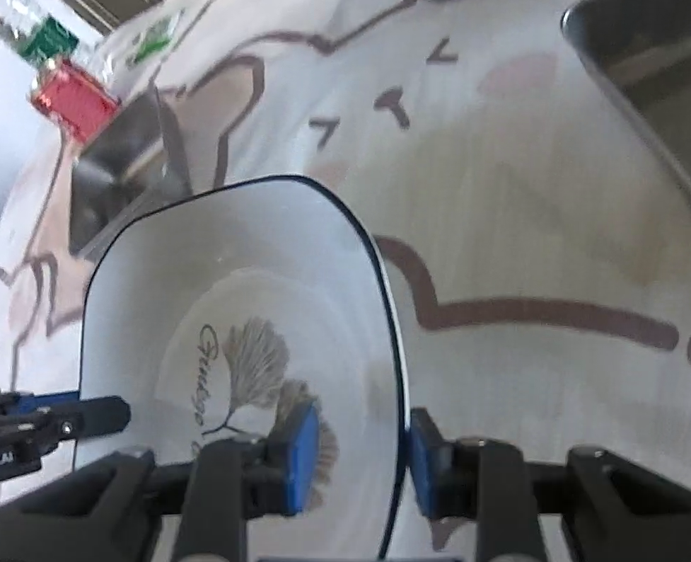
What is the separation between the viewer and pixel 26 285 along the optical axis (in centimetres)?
45.4

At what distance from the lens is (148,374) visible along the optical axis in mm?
191

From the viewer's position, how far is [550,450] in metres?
0.15

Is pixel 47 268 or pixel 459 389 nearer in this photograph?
pixel 459 389

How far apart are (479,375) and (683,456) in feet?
0.24

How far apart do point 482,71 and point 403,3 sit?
0.10m

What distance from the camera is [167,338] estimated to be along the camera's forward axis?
19.1 centimetres

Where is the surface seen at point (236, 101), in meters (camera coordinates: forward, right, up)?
(0.348, -0.076, 0.125)

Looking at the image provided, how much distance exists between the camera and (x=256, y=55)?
368mm

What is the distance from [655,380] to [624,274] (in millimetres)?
37

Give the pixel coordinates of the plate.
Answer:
(233, 326)

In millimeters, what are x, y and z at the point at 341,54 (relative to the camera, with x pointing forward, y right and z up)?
(304, -3, 139)

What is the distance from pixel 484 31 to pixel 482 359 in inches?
7.21

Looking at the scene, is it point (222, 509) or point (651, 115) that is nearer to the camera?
point (222, 509)

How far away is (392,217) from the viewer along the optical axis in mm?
218

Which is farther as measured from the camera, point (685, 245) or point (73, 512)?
point (685, 245)

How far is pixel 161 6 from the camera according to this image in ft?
1.89

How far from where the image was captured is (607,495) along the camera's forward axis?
0.07 metres
